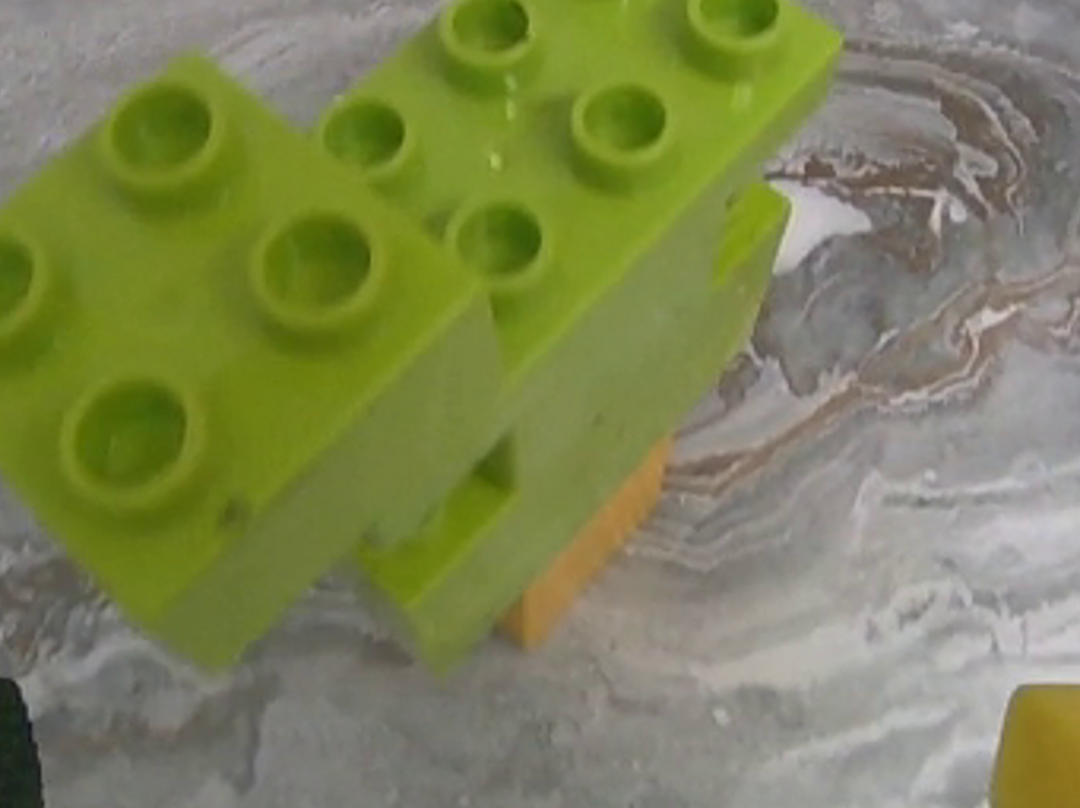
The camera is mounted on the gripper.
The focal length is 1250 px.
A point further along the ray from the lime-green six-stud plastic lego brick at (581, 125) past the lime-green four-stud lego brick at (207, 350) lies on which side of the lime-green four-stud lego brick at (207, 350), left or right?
left

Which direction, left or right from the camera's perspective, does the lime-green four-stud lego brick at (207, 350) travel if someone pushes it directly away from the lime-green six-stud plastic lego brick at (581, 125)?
left

